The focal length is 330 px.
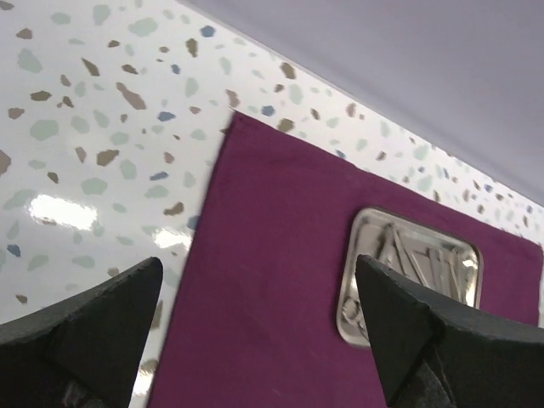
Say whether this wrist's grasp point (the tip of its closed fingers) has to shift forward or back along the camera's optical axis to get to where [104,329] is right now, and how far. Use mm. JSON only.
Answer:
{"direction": "back", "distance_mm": 52}

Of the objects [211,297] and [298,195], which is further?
[298,195]

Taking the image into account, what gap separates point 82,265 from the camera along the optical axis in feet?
0.89

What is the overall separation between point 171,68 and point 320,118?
0.17 meters

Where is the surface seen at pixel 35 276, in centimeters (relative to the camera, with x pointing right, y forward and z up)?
(-19.0, 25.6, -5.5)

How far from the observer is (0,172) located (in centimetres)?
25.2

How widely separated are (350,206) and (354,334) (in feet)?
0.49

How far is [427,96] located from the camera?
40.1 cm

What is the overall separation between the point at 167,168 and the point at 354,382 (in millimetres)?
313

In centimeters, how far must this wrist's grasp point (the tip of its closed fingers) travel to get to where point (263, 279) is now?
19.8

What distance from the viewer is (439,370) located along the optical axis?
0.08m

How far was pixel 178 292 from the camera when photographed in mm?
302

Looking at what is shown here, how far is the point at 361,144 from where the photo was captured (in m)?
0.42

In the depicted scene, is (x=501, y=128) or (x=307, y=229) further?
(x=501, y=128)

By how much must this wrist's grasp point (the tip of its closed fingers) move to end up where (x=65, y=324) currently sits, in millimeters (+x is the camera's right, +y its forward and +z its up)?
(-43, -69, -4)

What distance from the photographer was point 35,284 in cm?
25.6

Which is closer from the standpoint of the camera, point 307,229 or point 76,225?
point 76,225

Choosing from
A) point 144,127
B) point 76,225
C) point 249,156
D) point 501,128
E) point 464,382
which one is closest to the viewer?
point 464,382

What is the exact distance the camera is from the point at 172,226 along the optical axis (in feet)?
1.00

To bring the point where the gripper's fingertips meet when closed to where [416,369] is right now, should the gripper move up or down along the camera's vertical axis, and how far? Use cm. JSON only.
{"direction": "down", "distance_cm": 1.9}

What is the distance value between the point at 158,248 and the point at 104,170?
0.270 ft

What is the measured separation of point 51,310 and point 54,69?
0.872 ft

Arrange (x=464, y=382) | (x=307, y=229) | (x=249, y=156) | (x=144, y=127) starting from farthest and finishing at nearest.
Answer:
(x=307, y=229), (x=249, y=156), (x=144, y=127), (x=464, y=382)

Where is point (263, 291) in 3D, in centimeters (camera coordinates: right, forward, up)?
(-1.5, 33.9, -8.7)

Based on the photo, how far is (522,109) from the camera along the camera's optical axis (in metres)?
0.38

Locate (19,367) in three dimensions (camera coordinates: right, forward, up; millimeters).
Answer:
(-50, 64, -31)

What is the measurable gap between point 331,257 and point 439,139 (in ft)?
0.83
